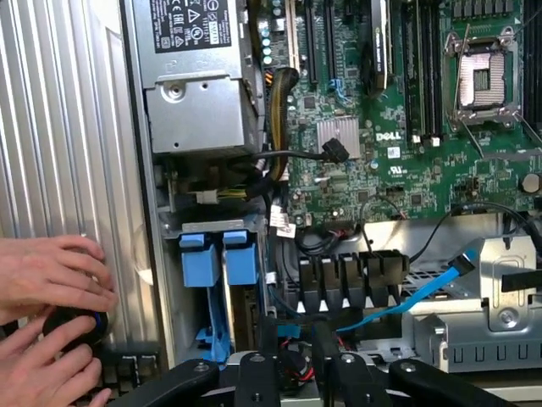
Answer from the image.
<question>Out of the drive cage at (207, 225) and the motherboard at (373, 170), which is closer in?</question>
<answer>The drive cage.</answer>
<question>The drive cage at (207, 225) from the black knob at (63, 317), distance in inches?</question>
<answer>~10.3 in.</answer>
<question>How far is the motherboard at (373, 170) from the surface at (440, 391) in inches?</question>
<answer>~11.8 in.</answer>
<question>Given the black knob at (63, 317) and the surface at (453, 298), return the one farther from the camera.</question>
<answer>The black knob at (63, 317).</answer>
<question>Depth estimate for the surface at (440, 391), please. (Unit: inches)</question>
<answer>~3.4 in.</answer>
<question>How far off is the surface at (38, 345) from whoever took this picture in inches?</question>
<answer>~13.3 in.</answer>
<question>What's the as-the-crow-flies distance from the surface at (79, 80) to the surface at (384, 202) in inches?</question>
<answer>~15.1 in.</answer>
<question>Camera-to-surface at (79, 80) range in inches?</question>
<answer>~15.4 in.</answer>
